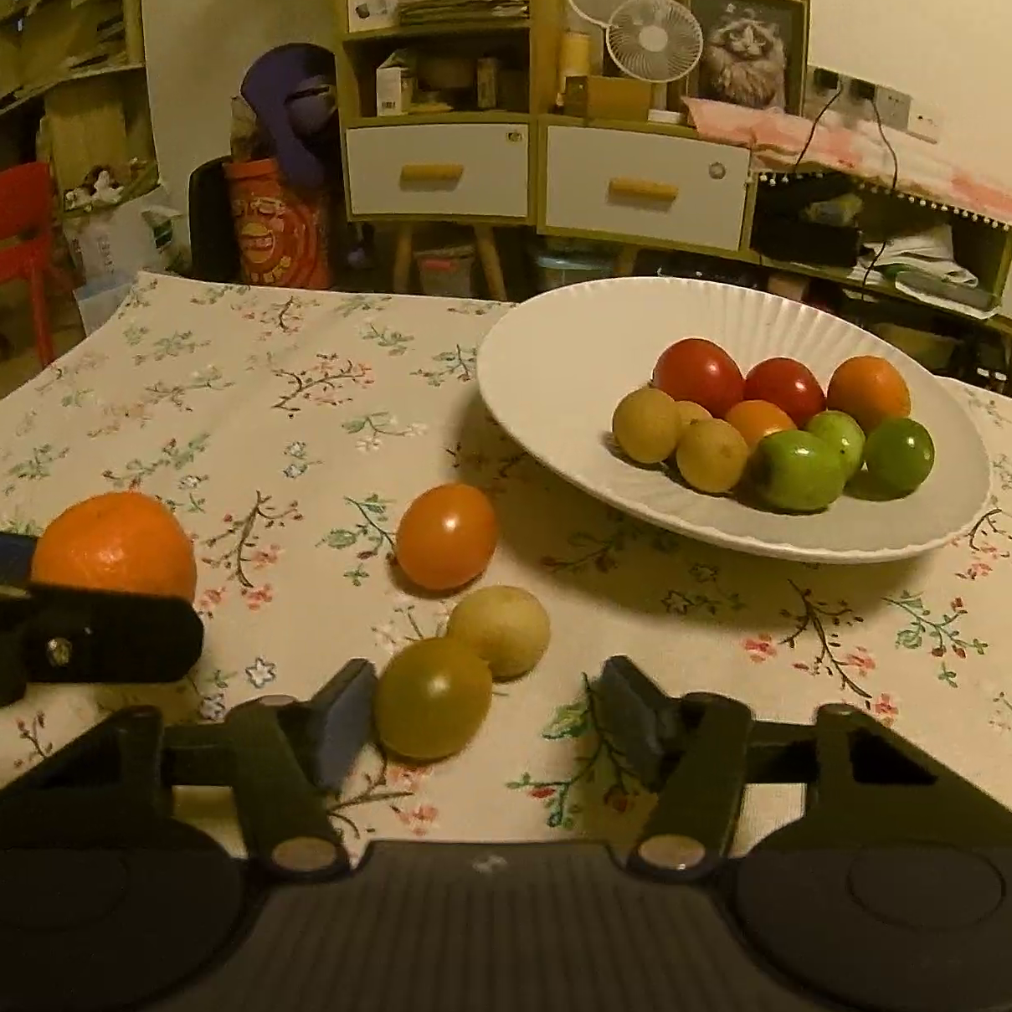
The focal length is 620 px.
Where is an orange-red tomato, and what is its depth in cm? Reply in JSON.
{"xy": [448, 527], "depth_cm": 18.5}
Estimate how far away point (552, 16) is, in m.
0.847
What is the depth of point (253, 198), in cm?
115.5
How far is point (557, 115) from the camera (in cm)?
90.8
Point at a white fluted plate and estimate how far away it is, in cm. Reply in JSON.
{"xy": [564, 357], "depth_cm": 25.8}
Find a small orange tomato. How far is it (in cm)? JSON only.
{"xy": [754, 418], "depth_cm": 21.3}
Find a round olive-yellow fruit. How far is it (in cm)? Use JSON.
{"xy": [503, 622], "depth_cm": 16.0}
